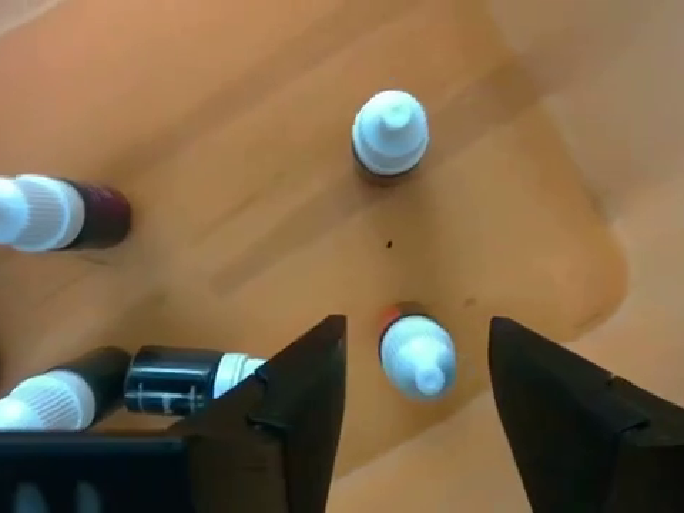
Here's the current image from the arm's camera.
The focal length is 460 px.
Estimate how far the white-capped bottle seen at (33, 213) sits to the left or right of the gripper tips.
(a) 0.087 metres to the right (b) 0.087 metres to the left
(b)
